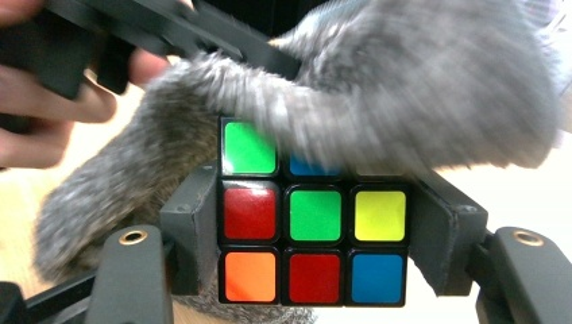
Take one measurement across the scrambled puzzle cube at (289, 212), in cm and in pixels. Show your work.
Actual size: about 5.5 cm
Opposite edges: (219, 210), (408, 216)
Size in the image = sqrt((408 - 219)^2 + (216 - 210)^2) = 189 px
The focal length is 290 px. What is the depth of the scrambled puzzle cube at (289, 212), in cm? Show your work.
Depth = focal length * actual size / size in the image = 290 * 5.5 / 189 = 8.4 cm
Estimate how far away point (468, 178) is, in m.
0.327
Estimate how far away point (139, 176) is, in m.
0.113
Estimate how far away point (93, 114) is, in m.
0.135
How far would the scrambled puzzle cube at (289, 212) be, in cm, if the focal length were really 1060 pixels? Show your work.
Depth = focal length * actual size / size in the image = 1060 * 5.5 / 189 = 30.8 cm
